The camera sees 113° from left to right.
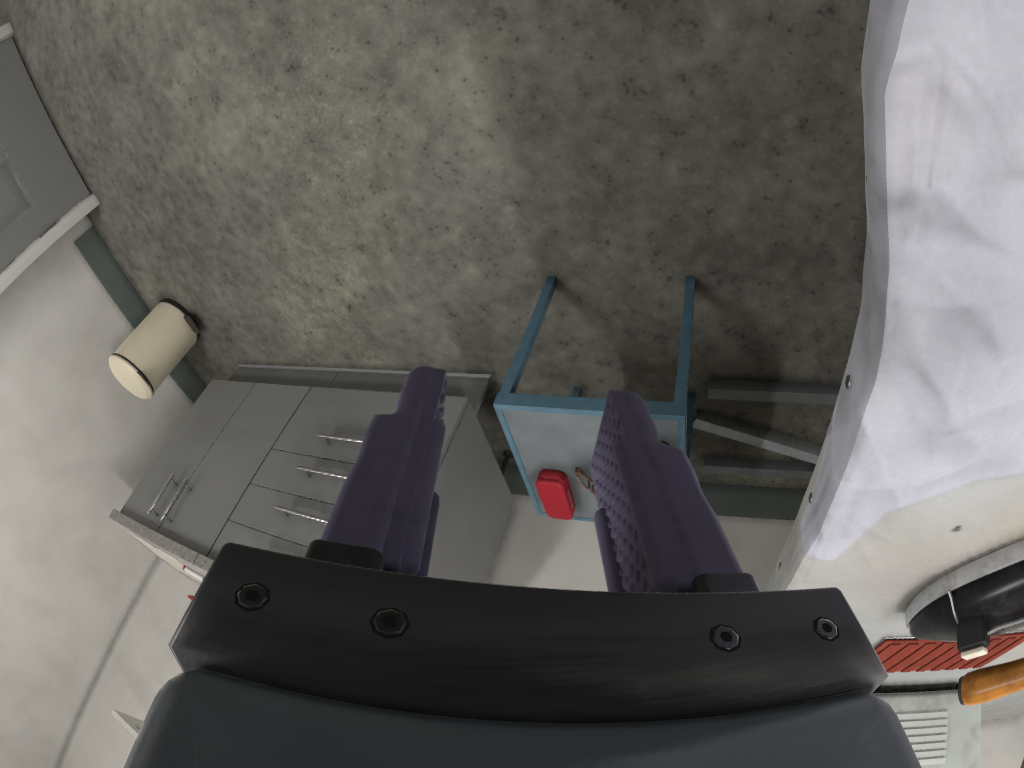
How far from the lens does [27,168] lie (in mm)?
1201

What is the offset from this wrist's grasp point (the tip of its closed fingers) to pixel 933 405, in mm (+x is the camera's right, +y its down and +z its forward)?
(236, 1, 74)

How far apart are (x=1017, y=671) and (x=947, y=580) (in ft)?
0.392

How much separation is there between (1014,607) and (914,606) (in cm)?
11.9

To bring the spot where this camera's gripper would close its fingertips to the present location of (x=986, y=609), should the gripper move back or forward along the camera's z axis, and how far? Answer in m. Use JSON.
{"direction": "forward", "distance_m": 0.134}

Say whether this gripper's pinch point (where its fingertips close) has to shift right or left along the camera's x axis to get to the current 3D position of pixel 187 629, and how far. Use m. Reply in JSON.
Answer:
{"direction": "left", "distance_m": 0.041}

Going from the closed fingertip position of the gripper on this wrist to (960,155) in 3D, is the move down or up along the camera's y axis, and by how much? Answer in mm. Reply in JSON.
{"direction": "up", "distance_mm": 101}

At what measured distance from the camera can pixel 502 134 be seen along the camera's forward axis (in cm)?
100.5

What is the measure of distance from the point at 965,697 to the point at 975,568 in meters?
0.126

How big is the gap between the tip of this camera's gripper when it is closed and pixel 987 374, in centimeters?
26.0

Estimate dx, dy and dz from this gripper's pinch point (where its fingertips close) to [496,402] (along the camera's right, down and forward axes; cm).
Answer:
(-3.2, 2.4, 83.5)

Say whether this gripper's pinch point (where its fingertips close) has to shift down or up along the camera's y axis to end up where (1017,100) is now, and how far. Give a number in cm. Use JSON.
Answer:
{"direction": "up", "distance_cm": 11.8}

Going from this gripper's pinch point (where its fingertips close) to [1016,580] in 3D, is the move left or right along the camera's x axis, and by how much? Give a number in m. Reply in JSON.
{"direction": "right", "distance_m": 0.419}

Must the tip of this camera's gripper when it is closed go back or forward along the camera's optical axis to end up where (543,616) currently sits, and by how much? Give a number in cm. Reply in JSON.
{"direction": "back", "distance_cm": 9.2}

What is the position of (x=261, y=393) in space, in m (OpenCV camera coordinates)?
(-0.907, 0.034, 1.734)

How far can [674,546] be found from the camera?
0.090 m

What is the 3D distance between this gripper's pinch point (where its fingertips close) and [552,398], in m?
0.810

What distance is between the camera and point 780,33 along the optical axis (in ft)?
2.223

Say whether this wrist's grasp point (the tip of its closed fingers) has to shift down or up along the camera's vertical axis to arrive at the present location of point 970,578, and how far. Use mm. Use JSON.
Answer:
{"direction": "down", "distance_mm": 160}

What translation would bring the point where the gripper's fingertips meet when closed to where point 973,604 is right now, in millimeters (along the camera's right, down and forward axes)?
(402, 182, 145)
